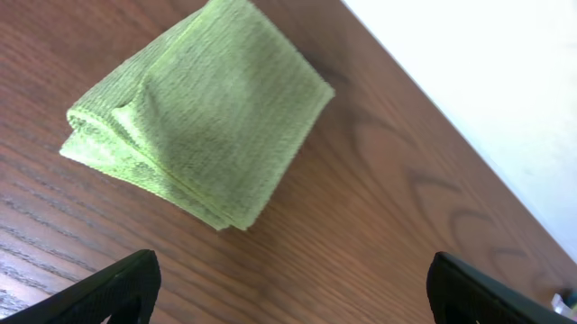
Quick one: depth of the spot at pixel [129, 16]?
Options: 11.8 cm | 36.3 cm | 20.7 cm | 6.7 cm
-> 20.7 cm
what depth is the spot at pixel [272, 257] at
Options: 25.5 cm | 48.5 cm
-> 25.5 cm
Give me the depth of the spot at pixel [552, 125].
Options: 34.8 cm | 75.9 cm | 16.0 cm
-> 34.8 cm
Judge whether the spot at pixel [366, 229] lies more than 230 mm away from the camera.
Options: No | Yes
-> Yes
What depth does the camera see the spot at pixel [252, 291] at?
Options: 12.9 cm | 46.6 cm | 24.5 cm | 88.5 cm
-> 24.5 cm
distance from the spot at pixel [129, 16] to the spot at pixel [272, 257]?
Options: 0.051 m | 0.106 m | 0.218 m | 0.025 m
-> 0.218 m
